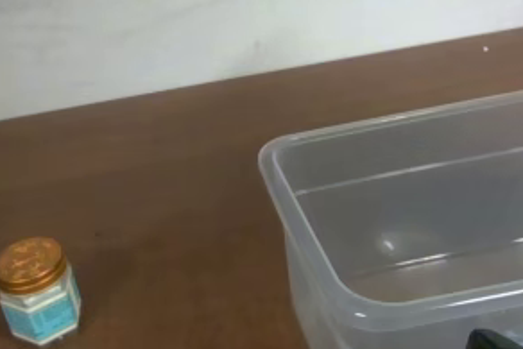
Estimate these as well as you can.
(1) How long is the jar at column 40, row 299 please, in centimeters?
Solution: 6.0cm
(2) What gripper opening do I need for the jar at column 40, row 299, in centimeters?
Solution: 4.2cm
